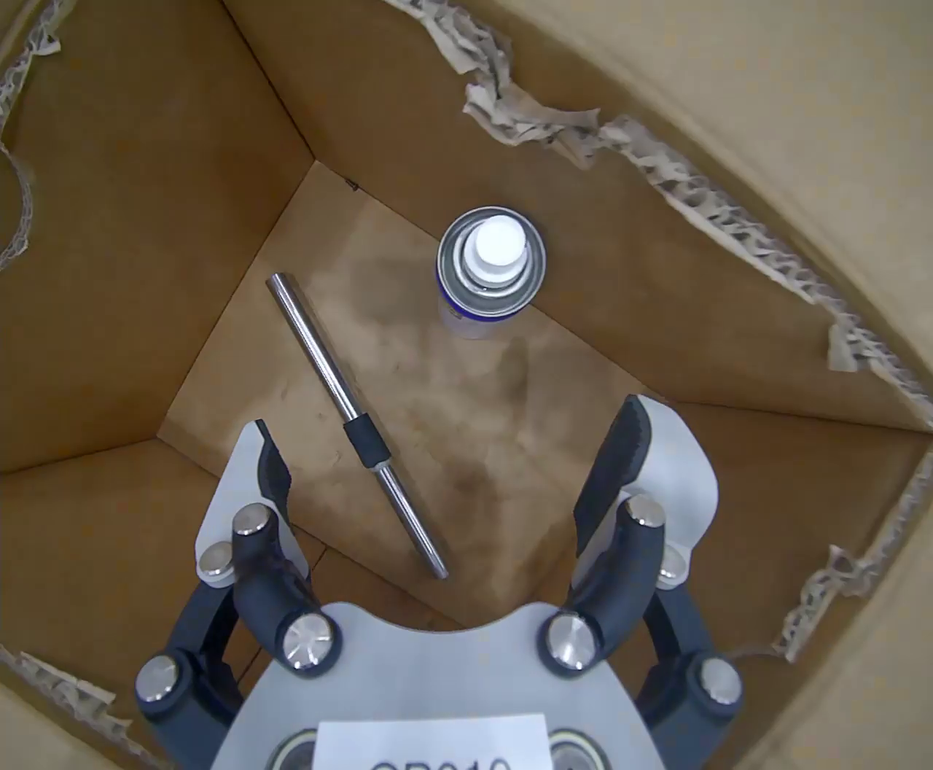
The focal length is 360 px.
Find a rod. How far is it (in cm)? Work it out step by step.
Pixel: (356, 423)
Endpoints: (275, 273), (442, 579)
Size in pixels = √((442 − 275)² + (579 − 273)²) = 349 px
Actual size ≈ 22.4 cm
Distance from the camera = focal length × actual size ÷ size in pixels = 360 × 22.4 ÷ 349 = 23.1 cm
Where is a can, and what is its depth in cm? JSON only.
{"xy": [492, 271], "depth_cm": 12.6}
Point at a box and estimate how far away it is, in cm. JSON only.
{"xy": [146, 240], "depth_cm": 15.5}
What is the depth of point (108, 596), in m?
0.138
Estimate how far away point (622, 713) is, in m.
0.053
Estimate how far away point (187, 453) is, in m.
0.235
